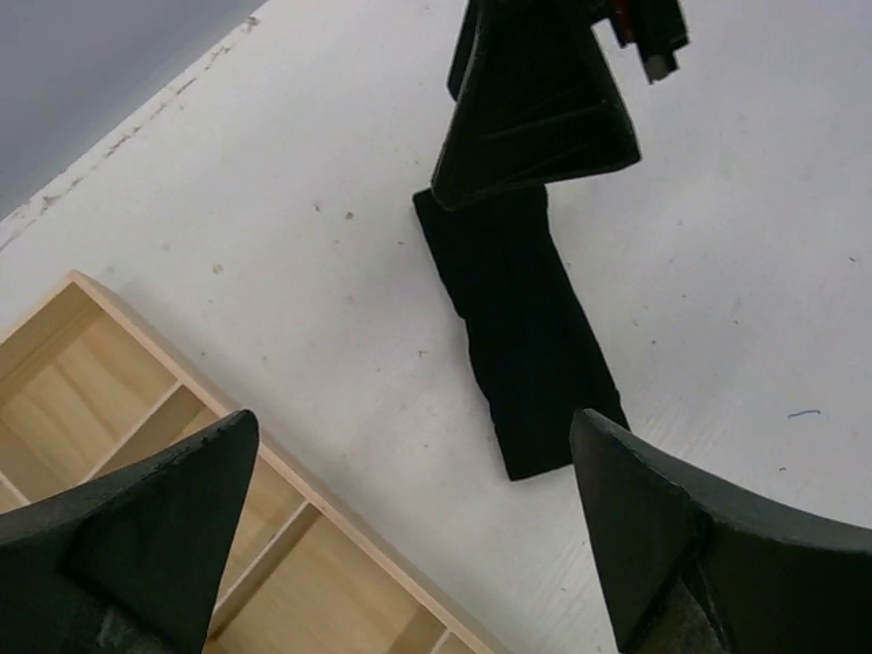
(1) Which one is the hand closer to, the black cloth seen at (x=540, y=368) or the wooden grid tray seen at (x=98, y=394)?
Solution: black cloth
